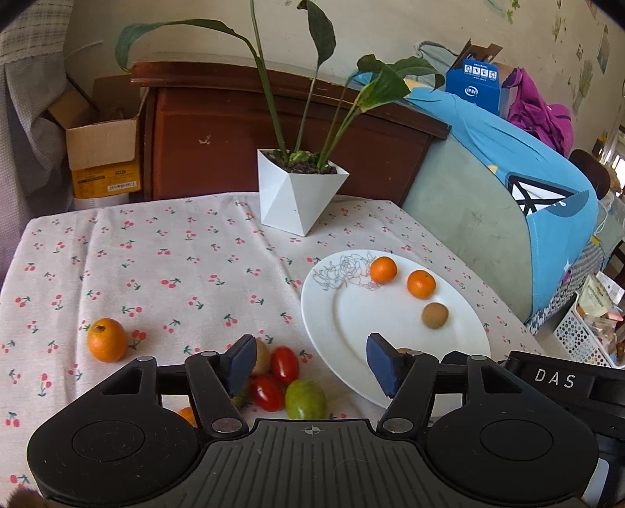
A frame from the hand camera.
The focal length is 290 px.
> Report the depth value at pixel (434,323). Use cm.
approx. 27.4 centimeters
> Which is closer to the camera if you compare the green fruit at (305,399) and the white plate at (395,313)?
the green fruit
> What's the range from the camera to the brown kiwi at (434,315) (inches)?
approx. 10.8 inches
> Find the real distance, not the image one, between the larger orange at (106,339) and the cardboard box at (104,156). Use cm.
approx. 35.4 centimeters
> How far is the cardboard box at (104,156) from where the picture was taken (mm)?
approx. 348 millimeters
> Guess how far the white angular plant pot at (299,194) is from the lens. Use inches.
approx. 12.2 inches
